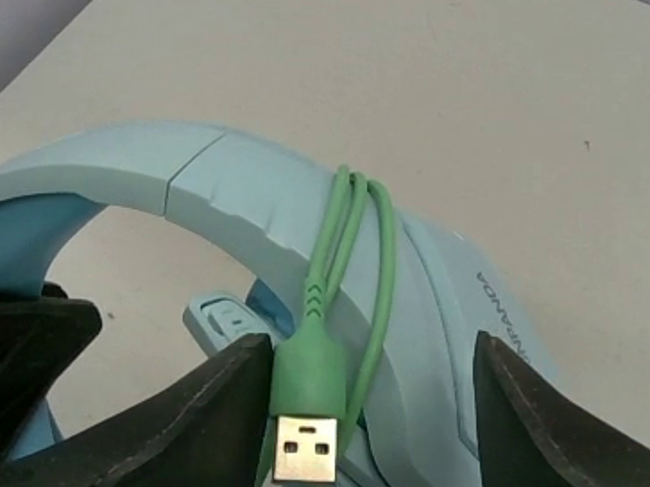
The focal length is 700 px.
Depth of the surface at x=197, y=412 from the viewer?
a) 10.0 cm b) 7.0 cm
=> a
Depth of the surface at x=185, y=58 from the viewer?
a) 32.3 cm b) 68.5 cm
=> b
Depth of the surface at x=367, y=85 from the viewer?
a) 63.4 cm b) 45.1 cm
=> a
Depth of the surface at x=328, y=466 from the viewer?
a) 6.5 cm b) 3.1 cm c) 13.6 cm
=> c
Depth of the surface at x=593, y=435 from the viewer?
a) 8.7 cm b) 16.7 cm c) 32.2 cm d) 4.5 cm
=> a
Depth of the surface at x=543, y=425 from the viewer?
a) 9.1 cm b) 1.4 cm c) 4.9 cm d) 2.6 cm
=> a
